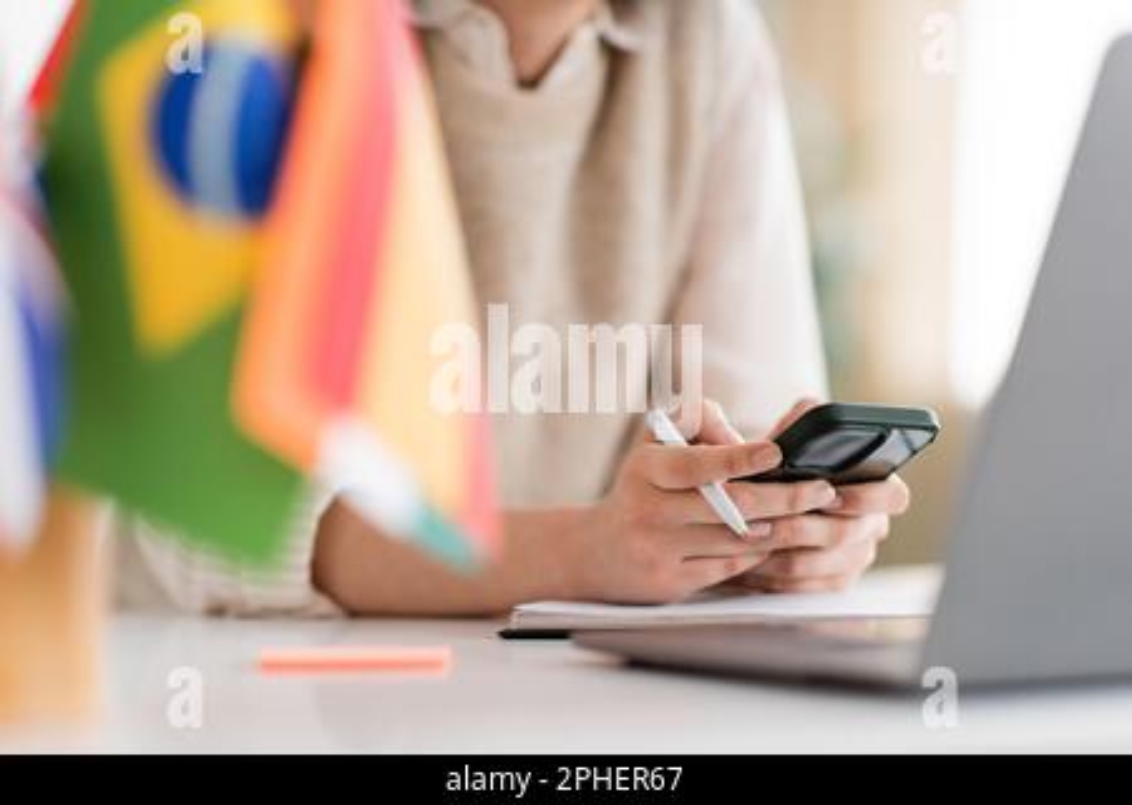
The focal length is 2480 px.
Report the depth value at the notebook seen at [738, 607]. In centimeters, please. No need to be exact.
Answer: From the lens, the notebook seen at [738, 607] is about 136 centimeters away.
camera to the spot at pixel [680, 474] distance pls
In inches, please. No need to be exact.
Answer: The spot at pixel [680, 474] is at a depth of 54 inches.
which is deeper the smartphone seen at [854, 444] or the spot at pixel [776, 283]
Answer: Checking the smartphone seen at [854, 444] against the spot at pixel [776, 283], the farther from the camera turns out to be the spot at pixel [776, 283].
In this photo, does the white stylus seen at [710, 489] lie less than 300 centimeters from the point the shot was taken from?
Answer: yes
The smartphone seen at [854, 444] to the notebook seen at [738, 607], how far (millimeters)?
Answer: The distance from the smartphone seen at [854, 444] to the notebook seen at [738, 607] is 128 millimeters.
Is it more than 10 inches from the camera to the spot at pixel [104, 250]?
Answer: yes
